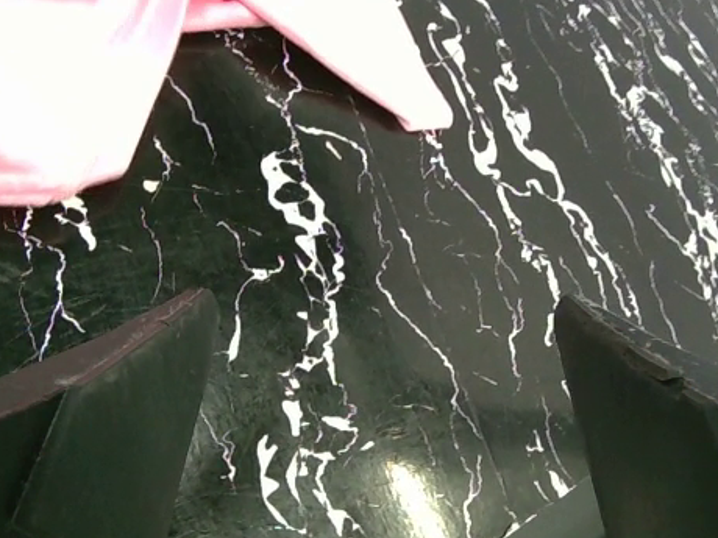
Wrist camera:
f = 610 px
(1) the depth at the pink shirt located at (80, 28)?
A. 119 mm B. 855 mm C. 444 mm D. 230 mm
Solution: D.
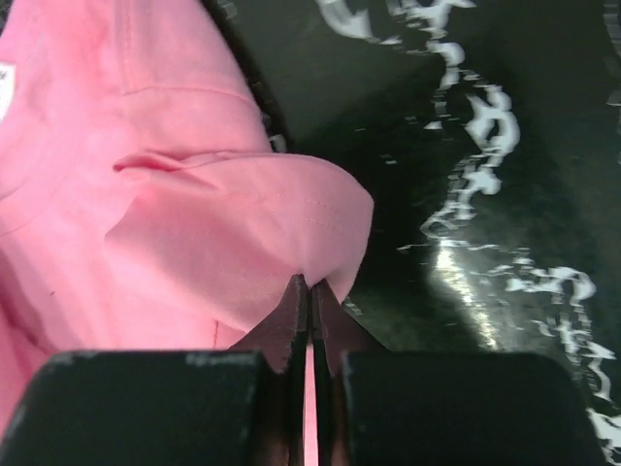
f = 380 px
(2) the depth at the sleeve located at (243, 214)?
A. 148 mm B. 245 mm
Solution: A.
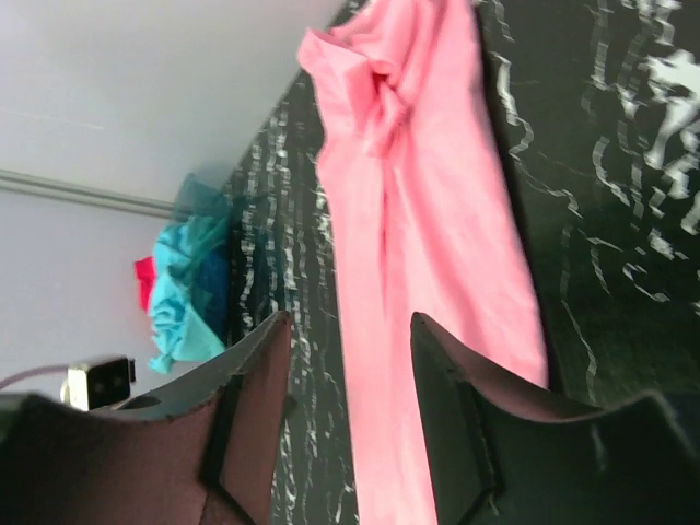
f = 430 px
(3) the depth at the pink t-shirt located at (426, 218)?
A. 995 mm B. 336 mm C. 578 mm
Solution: B.
